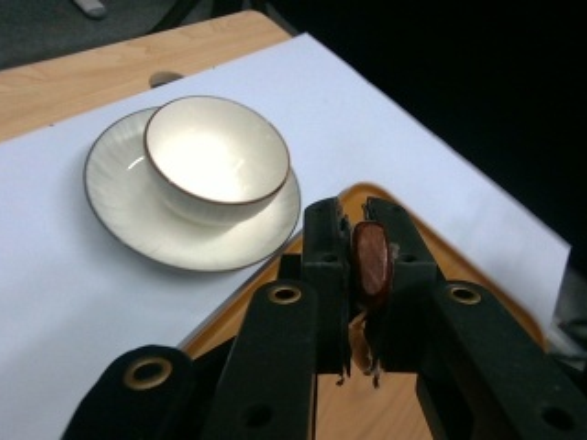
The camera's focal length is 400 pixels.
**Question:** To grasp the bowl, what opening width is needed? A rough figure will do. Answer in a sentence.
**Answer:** The bowl measures 11cm across.

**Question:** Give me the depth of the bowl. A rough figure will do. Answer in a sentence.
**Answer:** Seen from the camera, the bowl lies at a depth of 36cm.

